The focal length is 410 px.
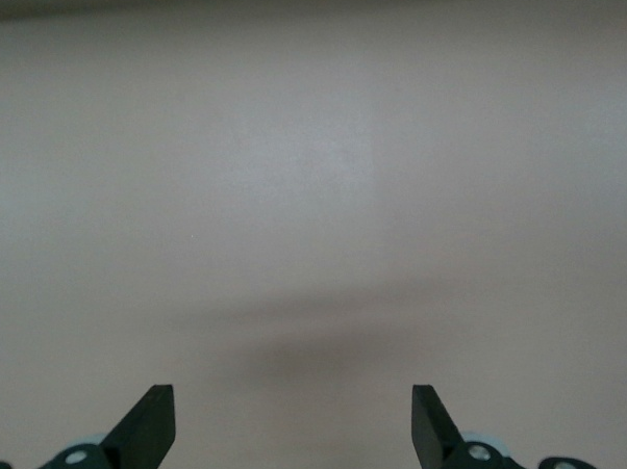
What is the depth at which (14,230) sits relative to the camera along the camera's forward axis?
58.0 centimetres

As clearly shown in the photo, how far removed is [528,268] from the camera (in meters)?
0.585

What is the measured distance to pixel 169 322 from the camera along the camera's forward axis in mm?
588

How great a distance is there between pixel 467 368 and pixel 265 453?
327 mm

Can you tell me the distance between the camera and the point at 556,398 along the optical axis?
592 mm

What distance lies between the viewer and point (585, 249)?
58.3 cm

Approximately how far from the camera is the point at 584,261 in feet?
1.917

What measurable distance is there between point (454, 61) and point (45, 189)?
609 millimetres

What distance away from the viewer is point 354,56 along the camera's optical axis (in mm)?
567

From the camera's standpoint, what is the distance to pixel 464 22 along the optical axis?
56.4 cm

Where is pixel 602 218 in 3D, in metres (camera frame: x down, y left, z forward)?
(-0.023, -0.424, 0.581)

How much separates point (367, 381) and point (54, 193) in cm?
52.6

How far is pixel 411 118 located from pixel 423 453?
0.512 metres

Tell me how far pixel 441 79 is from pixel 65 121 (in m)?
0.534

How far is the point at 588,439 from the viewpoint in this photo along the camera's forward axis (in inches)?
23.40

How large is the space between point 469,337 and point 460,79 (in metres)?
0.374

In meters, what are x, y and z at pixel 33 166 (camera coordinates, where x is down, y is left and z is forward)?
(-0.096, 0.397, 0.575)

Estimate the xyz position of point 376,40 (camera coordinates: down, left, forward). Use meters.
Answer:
(-0.274, -0.089, 0.566)
